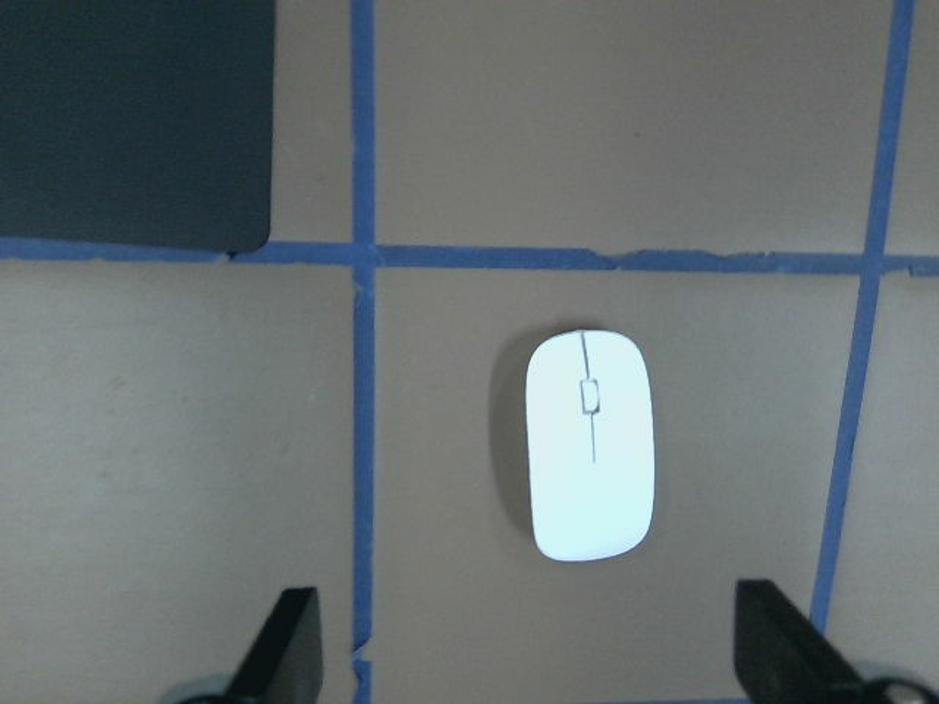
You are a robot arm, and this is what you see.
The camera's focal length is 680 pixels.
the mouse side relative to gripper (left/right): Right
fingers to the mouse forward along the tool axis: 15cm
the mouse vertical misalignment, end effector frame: Up by 2cm
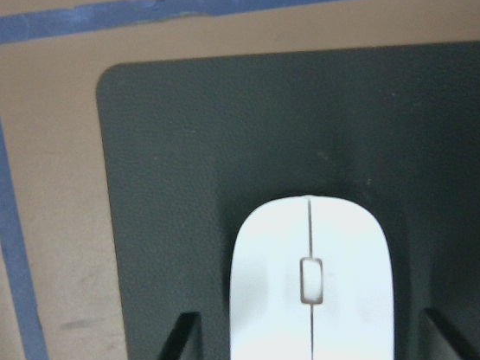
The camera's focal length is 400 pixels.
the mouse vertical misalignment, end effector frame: Up by 2cm
